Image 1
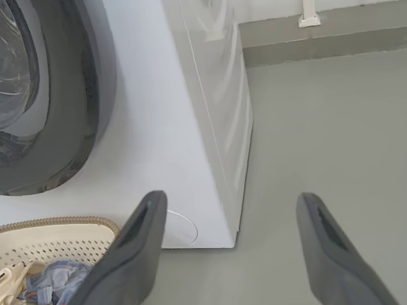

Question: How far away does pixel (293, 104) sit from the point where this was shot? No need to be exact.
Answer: 34 inches

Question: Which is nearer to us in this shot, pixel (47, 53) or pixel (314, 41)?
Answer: pixel (47, 53)

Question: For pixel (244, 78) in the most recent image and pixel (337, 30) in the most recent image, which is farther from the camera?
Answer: pixel (337, 30) in the most recent image

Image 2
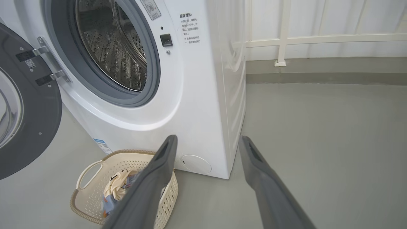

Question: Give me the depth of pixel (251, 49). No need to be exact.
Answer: 40 inches

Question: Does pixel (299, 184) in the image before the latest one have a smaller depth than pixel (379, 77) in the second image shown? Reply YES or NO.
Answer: YES

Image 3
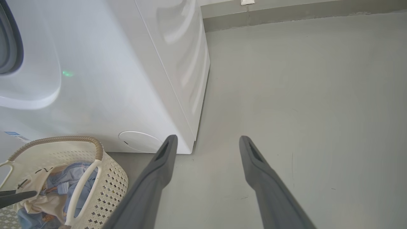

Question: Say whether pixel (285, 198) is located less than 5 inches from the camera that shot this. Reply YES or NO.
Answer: YES

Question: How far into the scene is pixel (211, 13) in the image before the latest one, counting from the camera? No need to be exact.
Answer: 10 inches

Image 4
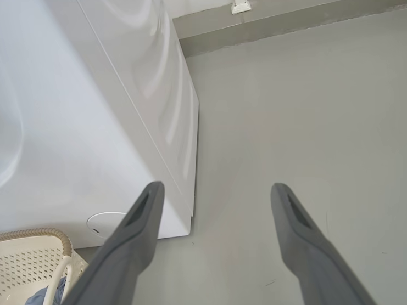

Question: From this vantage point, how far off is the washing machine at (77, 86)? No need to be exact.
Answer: 10 inches

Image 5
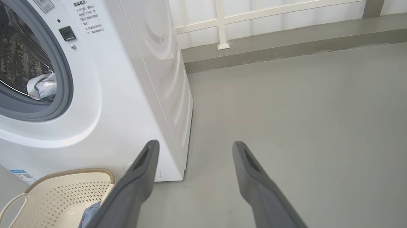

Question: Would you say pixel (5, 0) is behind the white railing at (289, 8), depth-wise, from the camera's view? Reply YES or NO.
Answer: NO

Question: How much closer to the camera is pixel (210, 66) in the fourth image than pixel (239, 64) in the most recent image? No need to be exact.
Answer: 6 inches

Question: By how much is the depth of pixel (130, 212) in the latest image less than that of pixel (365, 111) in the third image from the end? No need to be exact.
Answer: 12 inches

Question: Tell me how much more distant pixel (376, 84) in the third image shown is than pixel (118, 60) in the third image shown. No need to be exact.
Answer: 9 inches

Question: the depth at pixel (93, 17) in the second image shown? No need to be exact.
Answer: 19 inches

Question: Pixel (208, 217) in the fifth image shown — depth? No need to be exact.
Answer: 18 inches

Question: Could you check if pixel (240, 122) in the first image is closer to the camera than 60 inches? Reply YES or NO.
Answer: YES

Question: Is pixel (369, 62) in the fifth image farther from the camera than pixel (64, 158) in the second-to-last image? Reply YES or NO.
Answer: YES

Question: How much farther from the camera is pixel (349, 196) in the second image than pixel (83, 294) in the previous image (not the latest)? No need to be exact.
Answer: 14 inches

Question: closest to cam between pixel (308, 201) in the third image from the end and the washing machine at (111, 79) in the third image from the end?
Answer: the washing machine at (111, 79) in the third image from the end

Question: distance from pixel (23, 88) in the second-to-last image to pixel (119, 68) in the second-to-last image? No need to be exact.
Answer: 4 inches

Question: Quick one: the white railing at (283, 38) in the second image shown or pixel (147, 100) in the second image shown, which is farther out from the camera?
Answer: the white railing at (283, 38) in the second image shown

